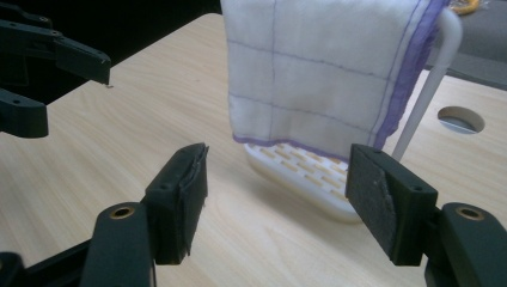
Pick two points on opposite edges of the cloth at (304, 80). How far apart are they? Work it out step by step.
Actual span ≈ 13.5 cm
Opposite edges: (228, 80), (416, 80)
Span in the image = 416 - 228 = 188 px
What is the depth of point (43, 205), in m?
0.311
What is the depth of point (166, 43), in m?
0.538
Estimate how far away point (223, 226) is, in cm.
26.8
